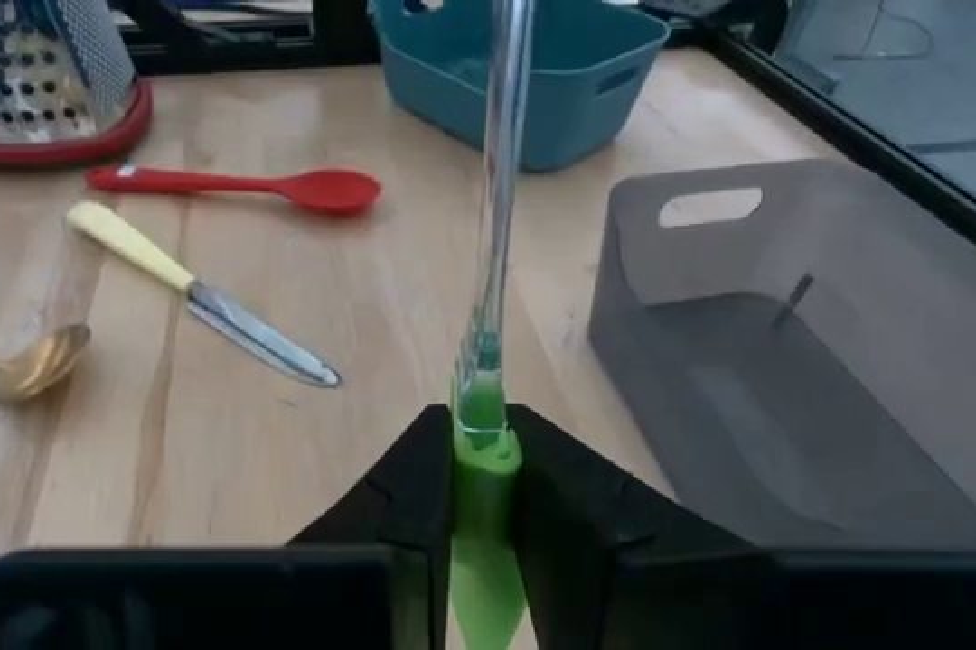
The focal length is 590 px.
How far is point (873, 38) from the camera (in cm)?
288.3
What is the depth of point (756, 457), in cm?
26.1
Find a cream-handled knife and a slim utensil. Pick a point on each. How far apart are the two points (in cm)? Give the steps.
Cream-handled knife: pixel (94, 219), depth ≈ 35.3 cm
Slim utensil: pixel (335, 192), depth ≈ 37.6 cm
Offset in the image plane ≈ 14.4 cm
Depth offset = 37.6 - 35.3 = 2.3 cm
Distance = √(offset in the image plane² + depth offset²) = √(14.4² + 2.3²) = 14.6 cm
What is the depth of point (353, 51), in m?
0.539
